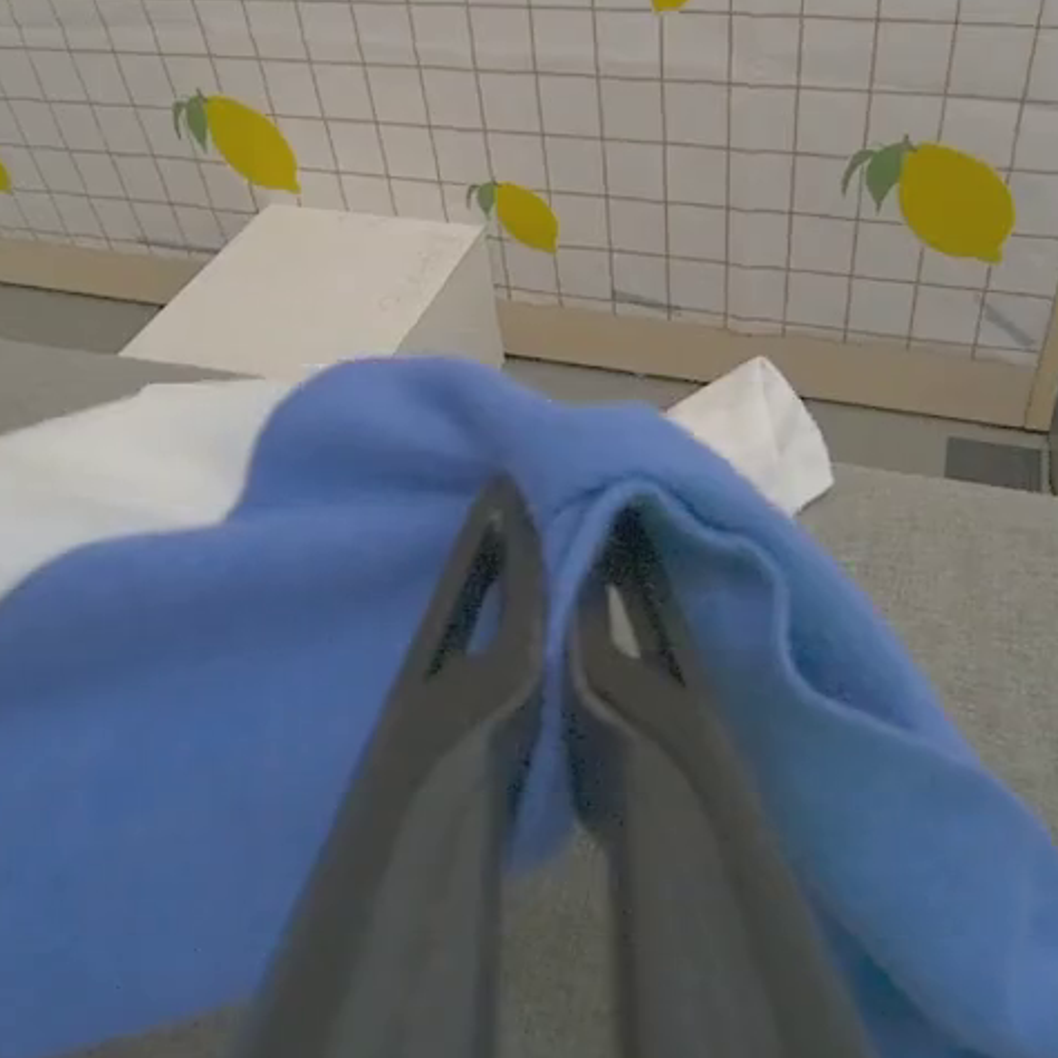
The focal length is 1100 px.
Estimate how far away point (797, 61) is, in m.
0.74
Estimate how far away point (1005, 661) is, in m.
0.29
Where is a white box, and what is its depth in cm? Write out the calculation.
Location: (331, 286)
Edges: (179, 291), (492, 291)
Size in pixels = 492 - 179 = 313 px
Physical size ≈ 26.3 cm
Depth = focal length · physical size / size in pixels = 1100 · 26.3 / 313 = 92.4 cm
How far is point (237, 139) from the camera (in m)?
0.98
